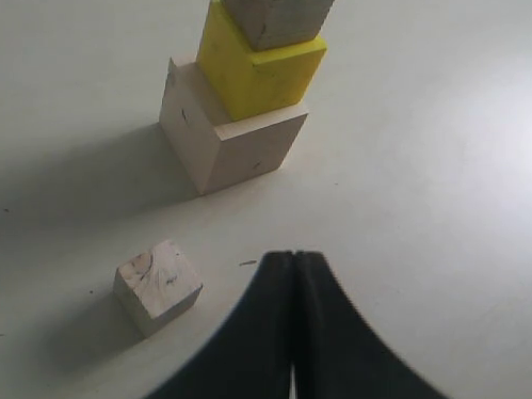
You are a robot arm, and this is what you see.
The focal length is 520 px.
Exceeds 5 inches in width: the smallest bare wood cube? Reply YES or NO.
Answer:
NO
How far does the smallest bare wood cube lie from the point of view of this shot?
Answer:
12.9 inches
